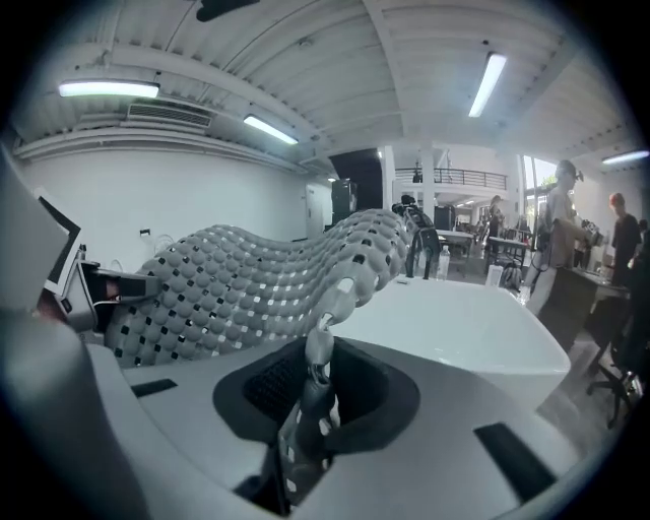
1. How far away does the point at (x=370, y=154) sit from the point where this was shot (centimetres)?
~326.2 centimetres
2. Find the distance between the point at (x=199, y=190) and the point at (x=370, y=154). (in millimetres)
~3825 millimetres
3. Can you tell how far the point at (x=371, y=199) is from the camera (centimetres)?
~377.7 centimetres
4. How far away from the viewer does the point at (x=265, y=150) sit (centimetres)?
~302.7 centimetres
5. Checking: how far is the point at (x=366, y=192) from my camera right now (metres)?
~3.780 metres
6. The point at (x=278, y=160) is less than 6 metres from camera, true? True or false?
true
